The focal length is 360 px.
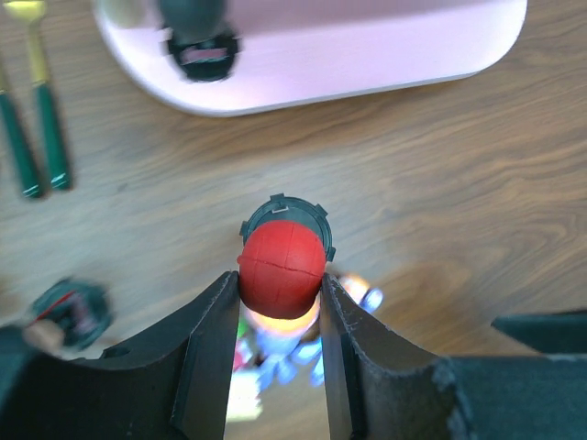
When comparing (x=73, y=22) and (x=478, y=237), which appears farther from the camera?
(x=478, y=237)

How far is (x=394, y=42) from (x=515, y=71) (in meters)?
0.16

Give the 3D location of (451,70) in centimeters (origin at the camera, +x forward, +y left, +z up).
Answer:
(33.3, -14.3, 14.4)

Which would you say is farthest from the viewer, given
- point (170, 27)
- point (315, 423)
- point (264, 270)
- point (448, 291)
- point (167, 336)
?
point (448, 291)

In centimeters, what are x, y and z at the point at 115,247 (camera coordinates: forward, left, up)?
(29.2, 15.1, -2.0)

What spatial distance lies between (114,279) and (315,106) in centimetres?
23.1

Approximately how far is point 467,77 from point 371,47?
0.362 ft

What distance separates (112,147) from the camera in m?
0.29

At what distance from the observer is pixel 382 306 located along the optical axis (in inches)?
13.58

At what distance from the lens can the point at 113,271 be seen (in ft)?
0.95

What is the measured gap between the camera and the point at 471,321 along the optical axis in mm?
367

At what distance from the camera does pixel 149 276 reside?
298 mm

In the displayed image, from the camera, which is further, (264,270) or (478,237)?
(478,237)

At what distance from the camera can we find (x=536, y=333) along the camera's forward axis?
0.28 meters

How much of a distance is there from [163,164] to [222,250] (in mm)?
88

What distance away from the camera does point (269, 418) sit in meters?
0.32

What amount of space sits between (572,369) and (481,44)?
0.39 meters

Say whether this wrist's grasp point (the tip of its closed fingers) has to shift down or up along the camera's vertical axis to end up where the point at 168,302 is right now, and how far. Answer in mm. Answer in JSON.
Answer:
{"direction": "down", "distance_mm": 43}

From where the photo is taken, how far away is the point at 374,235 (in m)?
0.34

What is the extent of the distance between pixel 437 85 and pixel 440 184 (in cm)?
10.1

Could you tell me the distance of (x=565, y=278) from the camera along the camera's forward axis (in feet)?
1.30

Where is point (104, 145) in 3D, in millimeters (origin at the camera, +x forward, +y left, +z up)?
(291, 160, 64)

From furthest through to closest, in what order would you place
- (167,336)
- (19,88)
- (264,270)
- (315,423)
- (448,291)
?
1. (448,291)
2. (315,423)
3. (19,88)
4. (264,270)
5. (167,336)

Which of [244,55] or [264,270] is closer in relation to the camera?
[264,270]

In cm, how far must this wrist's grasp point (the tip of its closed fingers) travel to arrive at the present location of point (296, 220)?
2.8

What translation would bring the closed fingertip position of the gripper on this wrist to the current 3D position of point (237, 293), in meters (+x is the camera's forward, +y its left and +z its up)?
(-0.014, 0.015, -0.002)

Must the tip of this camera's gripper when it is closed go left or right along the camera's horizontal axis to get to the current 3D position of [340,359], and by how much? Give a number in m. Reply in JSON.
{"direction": "right", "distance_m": 0.017}
